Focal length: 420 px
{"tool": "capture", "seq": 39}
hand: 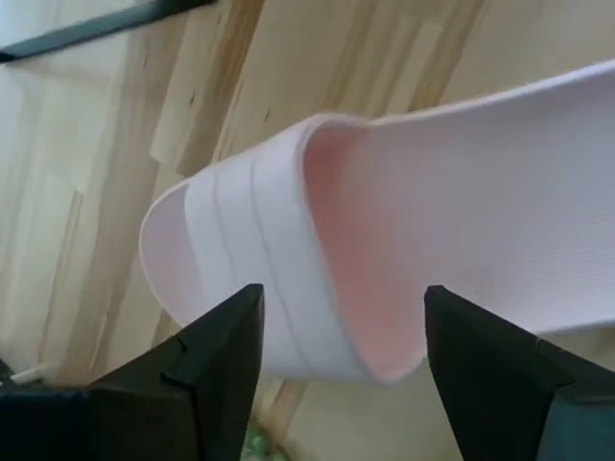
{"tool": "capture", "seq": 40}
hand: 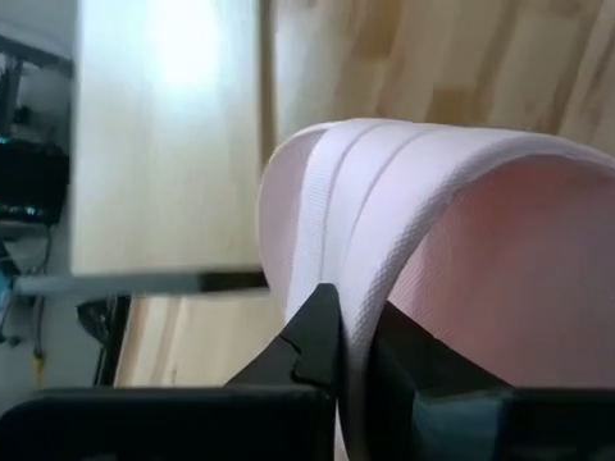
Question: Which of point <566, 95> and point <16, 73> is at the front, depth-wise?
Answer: point <566, 95>

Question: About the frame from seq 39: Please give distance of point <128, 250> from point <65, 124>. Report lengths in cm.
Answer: 9.7

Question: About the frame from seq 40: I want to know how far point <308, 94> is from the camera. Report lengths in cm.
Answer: 36.6

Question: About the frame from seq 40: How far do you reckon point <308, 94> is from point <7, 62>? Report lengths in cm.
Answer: 322.0

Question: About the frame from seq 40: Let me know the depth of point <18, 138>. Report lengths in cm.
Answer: 259.3

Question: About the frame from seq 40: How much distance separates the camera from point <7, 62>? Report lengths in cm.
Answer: 272.1

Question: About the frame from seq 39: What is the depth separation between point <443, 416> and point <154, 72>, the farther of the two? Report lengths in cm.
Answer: 5.7

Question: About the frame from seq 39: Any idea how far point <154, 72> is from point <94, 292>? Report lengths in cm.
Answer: 14.8

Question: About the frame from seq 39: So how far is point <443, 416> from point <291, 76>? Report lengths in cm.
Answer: 16.9

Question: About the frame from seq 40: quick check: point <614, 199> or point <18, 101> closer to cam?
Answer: point <614, 199>

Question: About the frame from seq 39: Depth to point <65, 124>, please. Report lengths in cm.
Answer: 27.4

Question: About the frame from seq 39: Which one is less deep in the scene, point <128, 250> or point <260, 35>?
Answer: point <260, 35>

